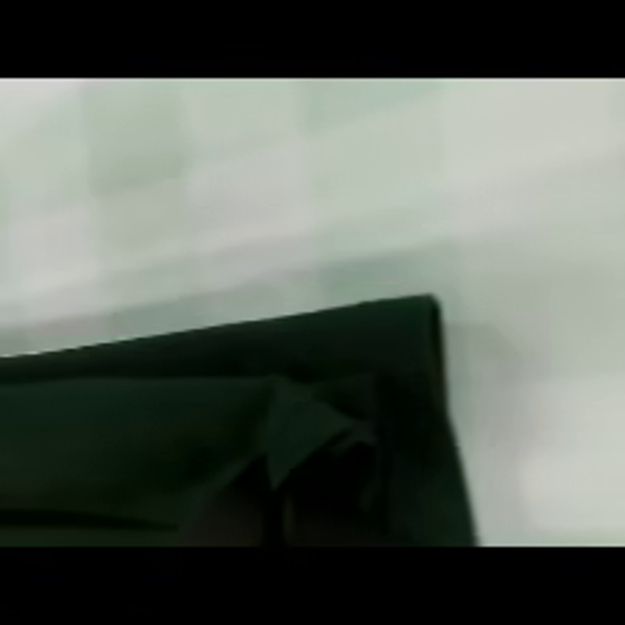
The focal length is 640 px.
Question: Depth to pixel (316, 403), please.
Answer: 18.8 centimeters

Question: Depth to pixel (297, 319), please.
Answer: 19.3 centimeters

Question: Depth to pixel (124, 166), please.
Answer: 21.8 centimeters

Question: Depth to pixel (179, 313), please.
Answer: 21.3 centimeters

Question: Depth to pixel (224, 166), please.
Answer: 20.2 centimeters

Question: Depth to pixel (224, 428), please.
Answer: 20.2 centimeters

